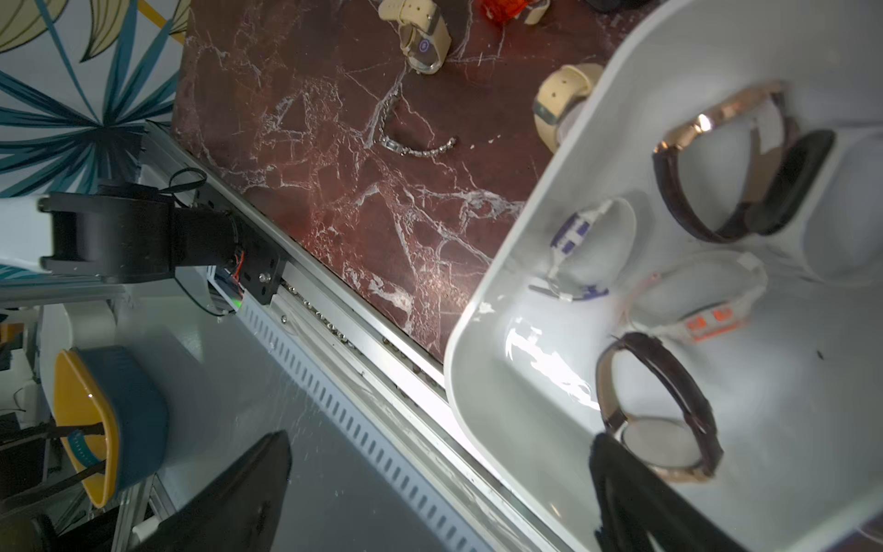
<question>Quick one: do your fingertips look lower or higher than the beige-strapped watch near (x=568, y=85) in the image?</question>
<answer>lower</answer>
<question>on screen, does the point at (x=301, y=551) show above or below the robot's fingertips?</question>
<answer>below</answer>
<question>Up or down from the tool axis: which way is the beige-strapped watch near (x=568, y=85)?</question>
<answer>up</answer>
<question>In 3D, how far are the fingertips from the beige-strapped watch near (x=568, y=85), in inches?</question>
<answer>6.0</answer>
